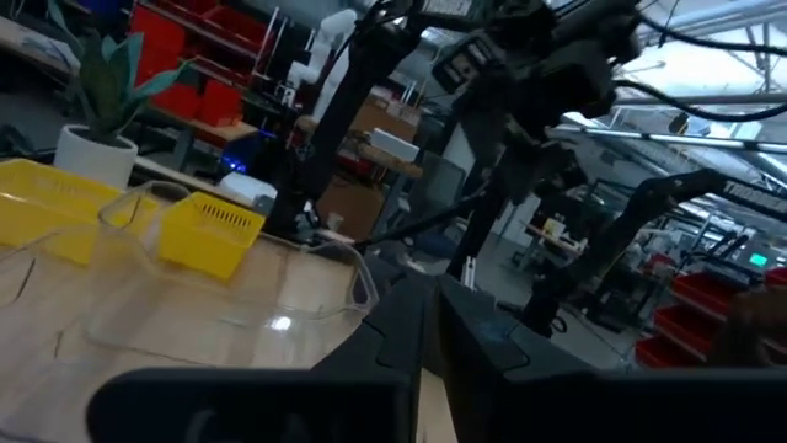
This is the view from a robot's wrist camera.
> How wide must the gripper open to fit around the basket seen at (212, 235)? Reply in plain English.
Maybe 11.1 centimeters.
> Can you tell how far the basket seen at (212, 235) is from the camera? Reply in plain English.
It's roughly 52.5 centimeters from the lens.
